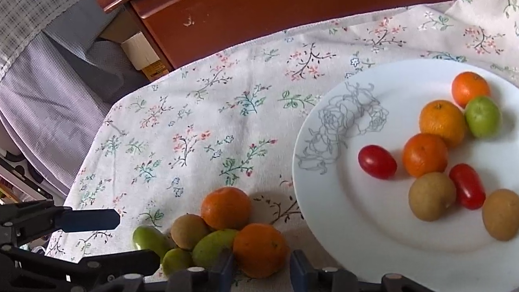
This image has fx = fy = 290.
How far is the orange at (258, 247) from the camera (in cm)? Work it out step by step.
Physical size ≈ 3.2 cm
Opposite edges: (247, 225), (272, 274)
Size in pixels = √((272 − 247)² + (274 − 225)²) = 55 px
Depth = focal length × physical size / size in pixels = 290 × 3.2 / 55 = 16.9 cm
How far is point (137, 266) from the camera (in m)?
0.175
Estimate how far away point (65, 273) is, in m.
0.132
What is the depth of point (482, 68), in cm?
18.9
